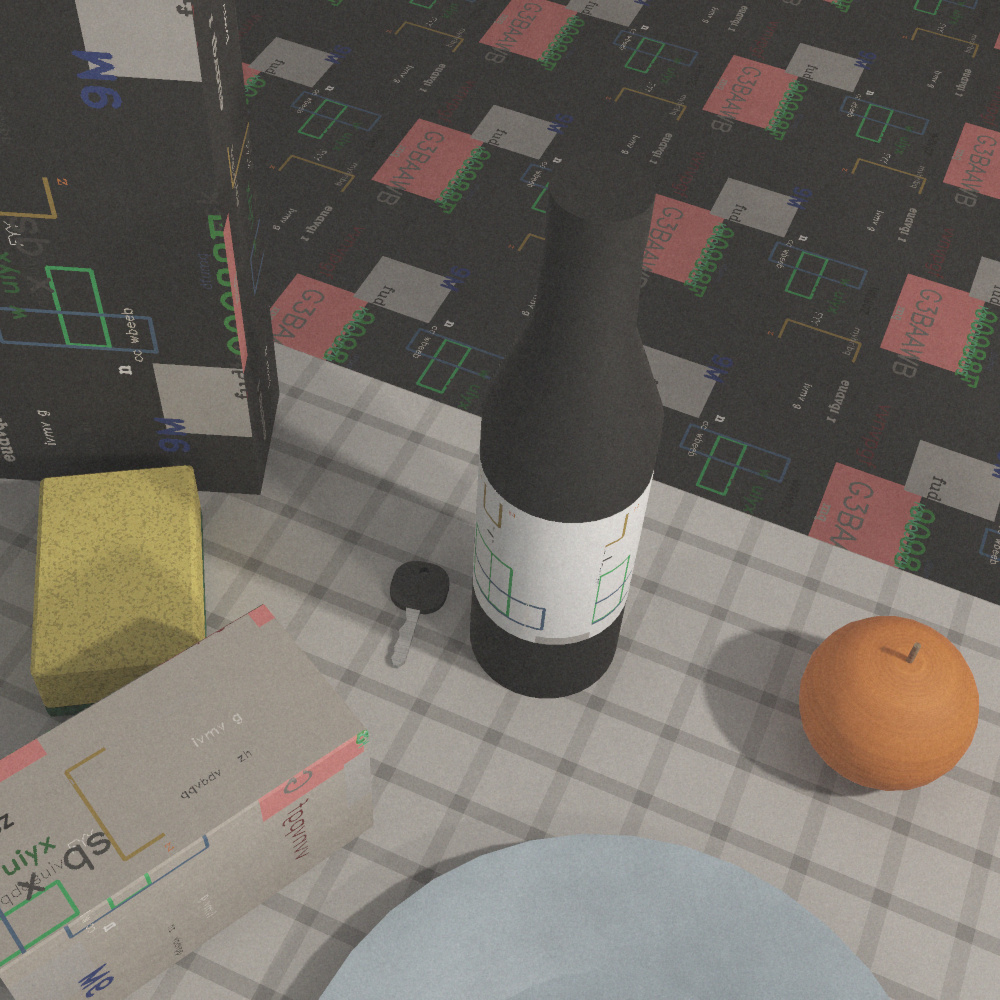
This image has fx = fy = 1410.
Query: For my depth test, please say which of the key at (x=416, y=599) and the bottle at (x=568, y=443) is the farther object.
(A) the bottle
(B) the key
Result: (B) the key
Query: the sponge at (x=114, y=581) vs point (x=653, y=256), which is further away
(A) the sponge at (x=114, y=581)
(B) point (x=653, y=256)
Result: (B) point (x=653, y=256)
Query: Tell me the distance from the viewpoint to point (x=686, y=1).
(A) 113 in
(B) 51 in
(C) 167 in
(D) 76 in
Result: (D) 76 in
